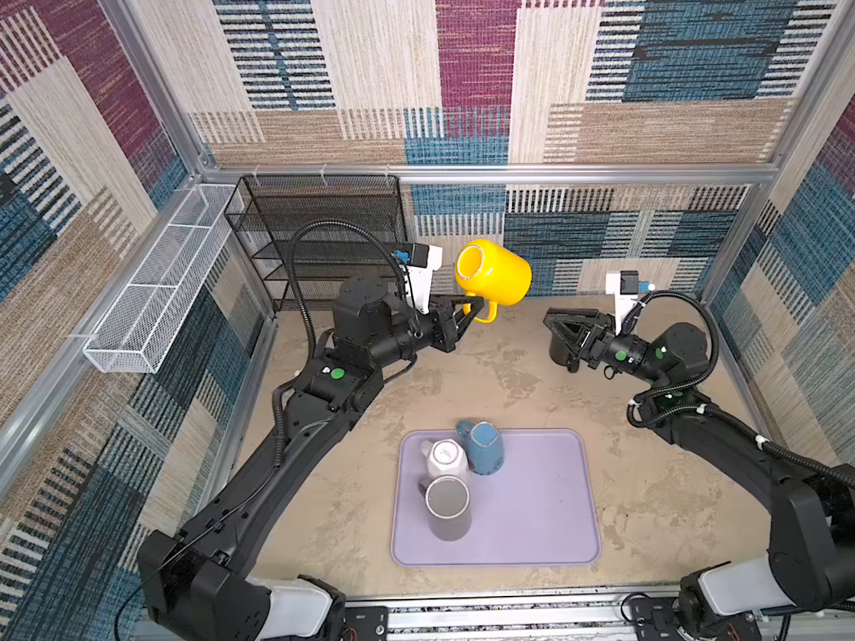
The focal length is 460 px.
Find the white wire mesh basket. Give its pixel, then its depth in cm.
(136, 334), 71.6 cm
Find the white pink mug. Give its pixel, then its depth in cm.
(447, 456), 83.2 cm
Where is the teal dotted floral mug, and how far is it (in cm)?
(483, 442), 85.3 cm
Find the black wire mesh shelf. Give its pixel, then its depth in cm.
(299, 235), 53.9 cm
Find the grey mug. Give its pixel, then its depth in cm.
(447, 497), 78.0 cm
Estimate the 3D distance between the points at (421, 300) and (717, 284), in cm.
95.0
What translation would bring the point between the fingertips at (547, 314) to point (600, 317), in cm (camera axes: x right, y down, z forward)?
7.5, 0.6, -2.8
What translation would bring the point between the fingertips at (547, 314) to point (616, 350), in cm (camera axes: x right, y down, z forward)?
9.7, 5.6, -3.9
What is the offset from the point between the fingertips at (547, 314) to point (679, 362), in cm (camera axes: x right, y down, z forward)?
15.7, 7.0, -11.3
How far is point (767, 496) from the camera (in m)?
0.491
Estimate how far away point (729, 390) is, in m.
1.059
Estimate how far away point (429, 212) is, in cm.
106.9
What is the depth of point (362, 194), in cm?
101.6
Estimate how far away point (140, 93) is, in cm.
80.4
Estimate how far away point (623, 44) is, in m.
0.792
